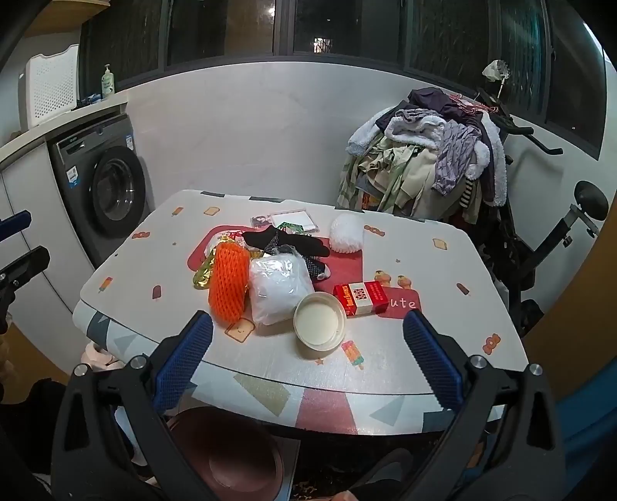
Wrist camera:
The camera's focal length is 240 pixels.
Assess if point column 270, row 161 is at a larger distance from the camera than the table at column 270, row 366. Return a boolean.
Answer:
true
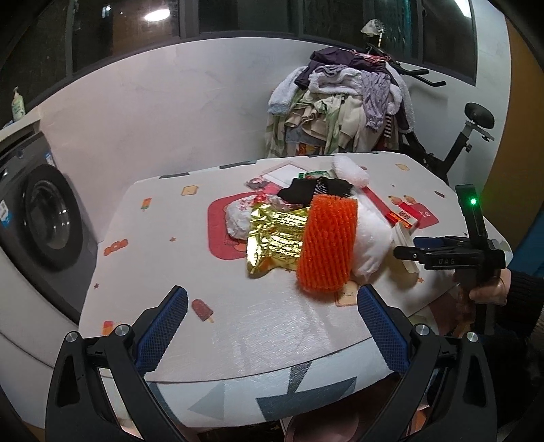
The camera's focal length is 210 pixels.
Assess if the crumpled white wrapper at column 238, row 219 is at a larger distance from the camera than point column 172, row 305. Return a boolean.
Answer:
true
